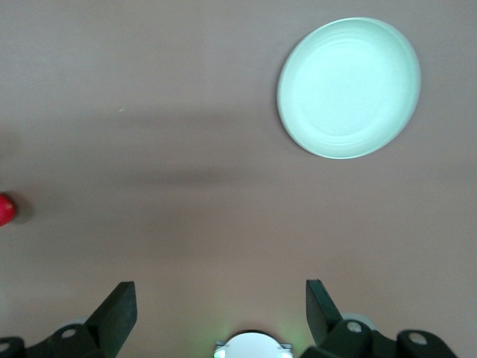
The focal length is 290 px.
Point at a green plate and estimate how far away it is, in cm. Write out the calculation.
Position in the image: (350, 81)
Edges: (278, 88), (419, 88)
Apparent size = 419 - 278 = 141 px
Real size ≈ 23.6 cm
Depth = focal length * real size / apparent size = 290 * 23.6 / 141 = 48.5 cm
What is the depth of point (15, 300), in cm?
71.0
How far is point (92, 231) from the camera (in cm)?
62.7
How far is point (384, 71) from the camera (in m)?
0.477
